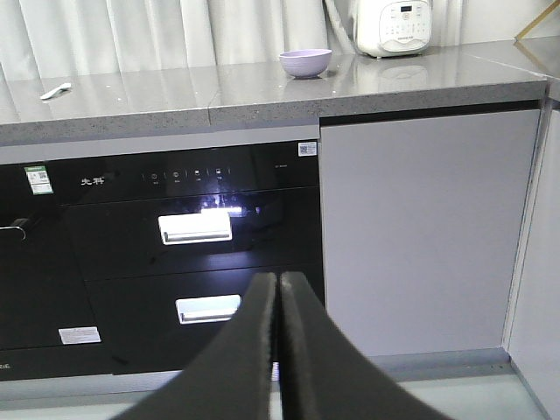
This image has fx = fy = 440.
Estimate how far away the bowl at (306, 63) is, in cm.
109.5
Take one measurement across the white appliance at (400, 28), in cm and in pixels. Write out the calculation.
True span ≈ 24.4 cm
Edges: (353, 28), (430, 28)
Span in pixels = 430 - 353 = 77 px
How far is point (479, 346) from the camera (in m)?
1.21
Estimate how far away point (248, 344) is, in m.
0.08
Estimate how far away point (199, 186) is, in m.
0.99
